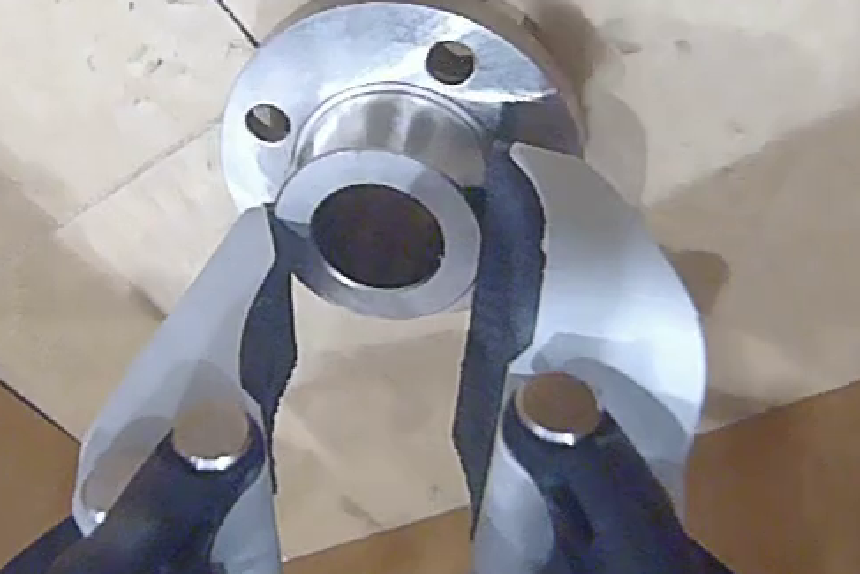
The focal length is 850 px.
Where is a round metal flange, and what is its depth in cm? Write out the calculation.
Pixel: (359, 124)
Endpoints: (271, 36), (467, 192)
Apparent size = √((467 - 271)² + (192 - 36)²) = 251 px
Actual size ≈ 3.7 cm
Depth = focal length × actual size / apparent size = 850 × 3.7 / 251 = 12.5 cm
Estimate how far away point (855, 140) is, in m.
0.131
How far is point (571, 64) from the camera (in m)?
0.132
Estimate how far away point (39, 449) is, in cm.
20.8
